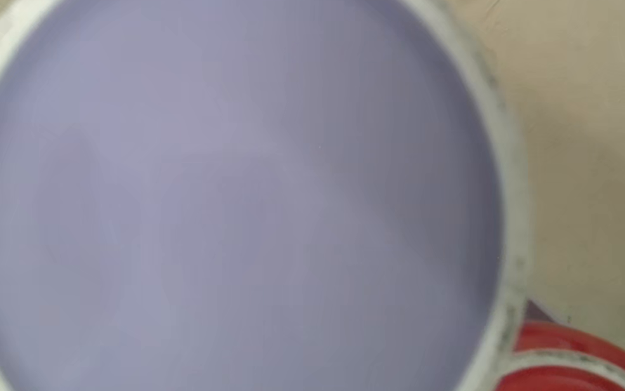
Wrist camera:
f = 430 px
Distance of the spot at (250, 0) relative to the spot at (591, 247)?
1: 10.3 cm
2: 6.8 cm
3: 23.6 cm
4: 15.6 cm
3
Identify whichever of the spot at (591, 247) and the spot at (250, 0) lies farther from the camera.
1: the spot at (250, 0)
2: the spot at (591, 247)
2
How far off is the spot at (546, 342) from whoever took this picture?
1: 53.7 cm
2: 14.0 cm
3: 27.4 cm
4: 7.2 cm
2
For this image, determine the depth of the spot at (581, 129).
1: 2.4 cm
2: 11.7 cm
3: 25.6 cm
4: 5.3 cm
3
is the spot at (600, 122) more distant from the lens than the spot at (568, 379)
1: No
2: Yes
2
